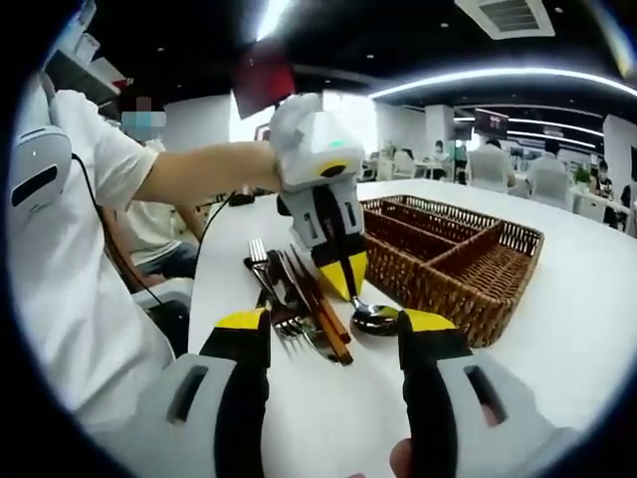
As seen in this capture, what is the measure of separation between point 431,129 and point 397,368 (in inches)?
238.15

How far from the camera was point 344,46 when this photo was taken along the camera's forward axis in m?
2.627

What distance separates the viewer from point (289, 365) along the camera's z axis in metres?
0.137

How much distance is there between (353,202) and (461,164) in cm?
447.7

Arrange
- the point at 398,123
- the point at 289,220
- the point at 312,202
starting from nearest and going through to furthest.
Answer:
the point at 312,202 < the point at 289,220 < the point at 398,123

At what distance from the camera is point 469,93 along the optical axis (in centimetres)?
343.6

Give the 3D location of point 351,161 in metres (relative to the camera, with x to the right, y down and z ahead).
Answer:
(0.018, -0.050, 0.164)

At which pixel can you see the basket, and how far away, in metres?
[453, 259], 0.216 metres

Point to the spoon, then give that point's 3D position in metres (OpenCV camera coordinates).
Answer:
[374,317], at (0.039, 0.080, 0.166)

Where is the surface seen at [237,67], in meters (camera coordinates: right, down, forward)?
(-0.552, -0.939, 0.909)

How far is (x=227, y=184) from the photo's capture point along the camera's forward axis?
0.247m

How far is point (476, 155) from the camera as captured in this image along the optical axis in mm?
1748

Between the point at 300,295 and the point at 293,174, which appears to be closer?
the point at 293,174

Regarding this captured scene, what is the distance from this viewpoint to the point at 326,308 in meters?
0.200

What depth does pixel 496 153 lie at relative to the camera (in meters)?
1.540

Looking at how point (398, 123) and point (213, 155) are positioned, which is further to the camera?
point (398, 123)

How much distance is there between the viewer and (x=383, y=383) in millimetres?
115

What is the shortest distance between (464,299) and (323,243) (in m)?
0.142

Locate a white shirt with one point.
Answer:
(70,259)

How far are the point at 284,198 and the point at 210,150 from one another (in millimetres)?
138
